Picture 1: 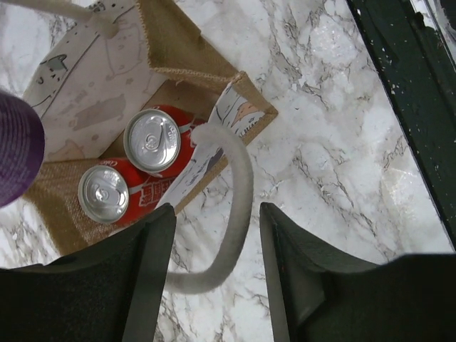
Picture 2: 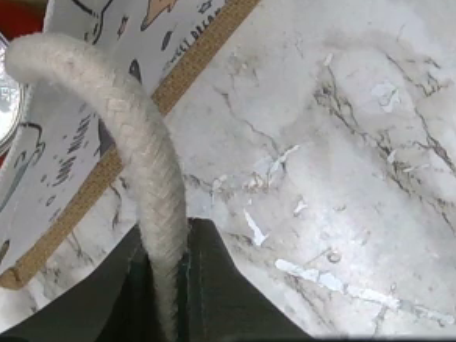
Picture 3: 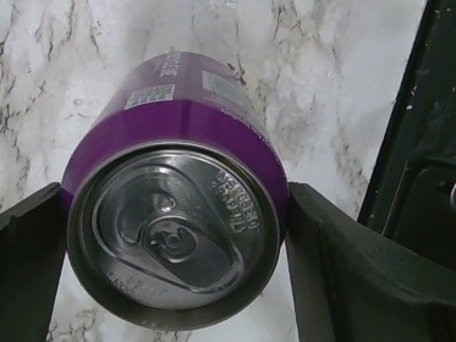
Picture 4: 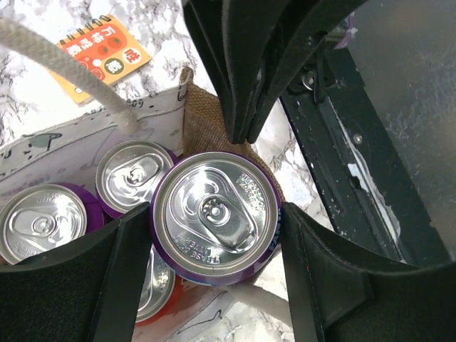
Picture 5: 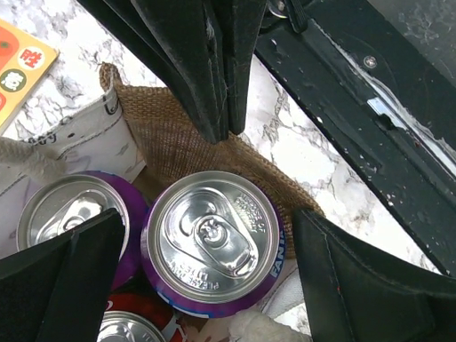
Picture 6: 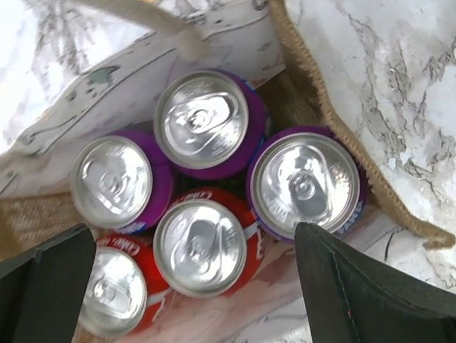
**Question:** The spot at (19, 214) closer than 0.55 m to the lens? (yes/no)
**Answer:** Yes.

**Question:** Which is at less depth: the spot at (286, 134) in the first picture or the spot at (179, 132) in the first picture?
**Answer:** The spot at (179, 132) in the first picture.

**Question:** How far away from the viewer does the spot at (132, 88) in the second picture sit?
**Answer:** 0.11 m.

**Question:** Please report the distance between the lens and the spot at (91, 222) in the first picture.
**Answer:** 0.26 m.

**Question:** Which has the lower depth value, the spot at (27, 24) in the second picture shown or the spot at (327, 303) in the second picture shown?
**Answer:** The spot at (27, 24) in the second picture shown.

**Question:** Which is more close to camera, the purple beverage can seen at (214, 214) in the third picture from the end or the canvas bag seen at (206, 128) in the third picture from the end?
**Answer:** The purple beverage can.

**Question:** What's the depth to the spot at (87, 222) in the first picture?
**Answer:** 0.26 m.

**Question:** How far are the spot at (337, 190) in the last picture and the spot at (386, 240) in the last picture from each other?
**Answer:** 0.03 m.

